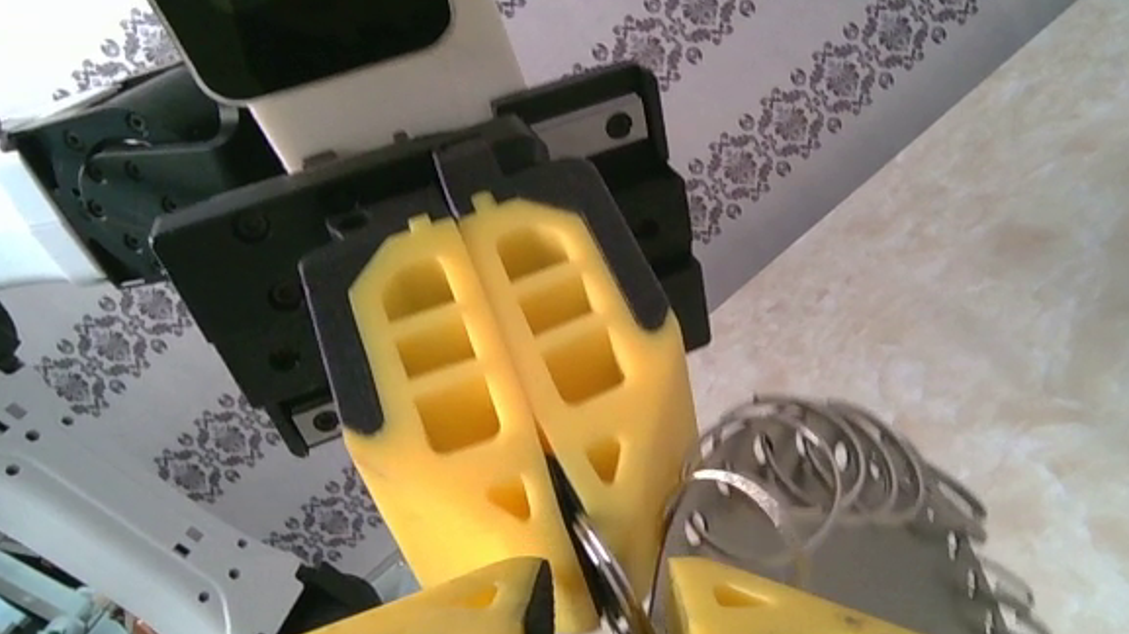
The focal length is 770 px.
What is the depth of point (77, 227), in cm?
24.4
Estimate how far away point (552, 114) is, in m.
0.159
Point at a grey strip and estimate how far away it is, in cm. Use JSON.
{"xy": [936, 0], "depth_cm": 67.8}
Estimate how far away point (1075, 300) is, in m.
0.396
